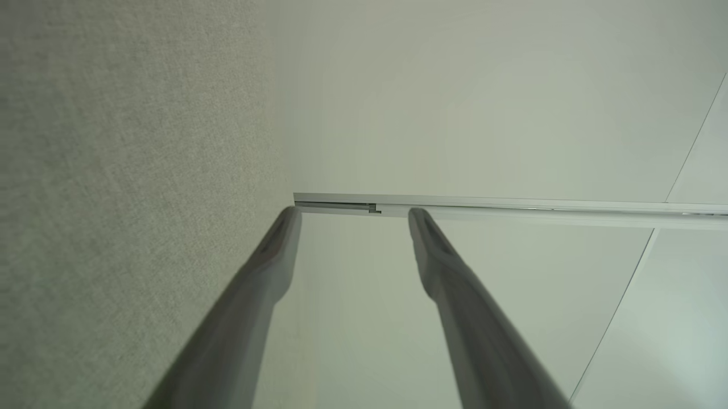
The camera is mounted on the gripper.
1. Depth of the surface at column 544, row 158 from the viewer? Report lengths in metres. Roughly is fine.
0.68 metres
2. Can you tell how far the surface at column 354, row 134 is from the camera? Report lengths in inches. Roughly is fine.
27 inches
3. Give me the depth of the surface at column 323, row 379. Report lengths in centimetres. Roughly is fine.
111 centimetres
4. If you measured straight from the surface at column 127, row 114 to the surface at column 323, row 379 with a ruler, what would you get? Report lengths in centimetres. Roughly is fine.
125 centimetres
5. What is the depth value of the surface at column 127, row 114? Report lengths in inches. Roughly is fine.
5 inches
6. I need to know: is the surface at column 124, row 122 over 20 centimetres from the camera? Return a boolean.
false
